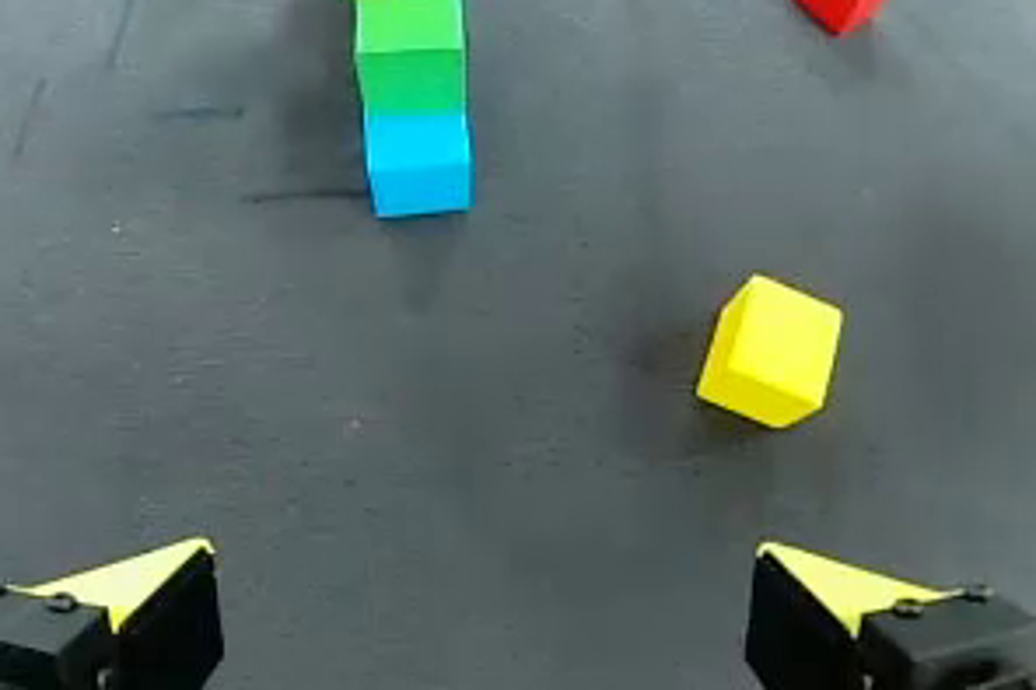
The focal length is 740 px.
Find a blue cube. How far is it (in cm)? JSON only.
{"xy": [414, 148], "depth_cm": 21.3}
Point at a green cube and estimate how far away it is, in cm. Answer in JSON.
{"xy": [404, 33], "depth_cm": 19.2}
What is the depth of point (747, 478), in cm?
20.8
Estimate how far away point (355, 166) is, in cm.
24.6
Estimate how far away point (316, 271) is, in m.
0.231
